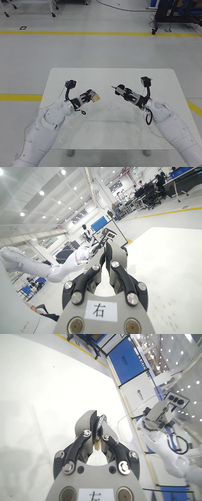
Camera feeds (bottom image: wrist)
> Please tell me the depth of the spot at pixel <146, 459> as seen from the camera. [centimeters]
303.4 centimeters.
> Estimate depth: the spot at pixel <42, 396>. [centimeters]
20.8 centimeters.
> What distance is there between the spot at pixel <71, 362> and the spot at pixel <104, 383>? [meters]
0.261 meters.
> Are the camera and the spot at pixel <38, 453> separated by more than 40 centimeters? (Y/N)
N.
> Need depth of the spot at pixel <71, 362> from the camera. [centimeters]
34.0 centimeters.
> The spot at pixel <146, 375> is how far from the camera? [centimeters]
254.9 centimeters.
